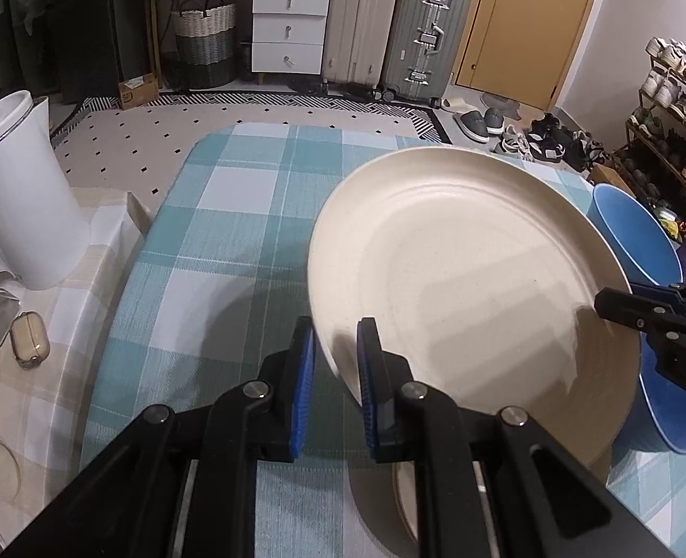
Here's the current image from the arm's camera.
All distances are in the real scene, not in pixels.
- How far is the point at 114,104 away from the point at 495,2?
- 296.5 cm
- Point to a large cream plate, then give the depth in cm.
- 468,274, 18.9 cm
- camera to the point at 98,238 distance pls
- 42.4 cm
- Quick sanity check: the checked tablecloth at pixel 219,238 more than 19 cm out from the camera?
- yes
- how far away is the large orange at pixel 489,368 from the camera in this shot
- no large orange visible
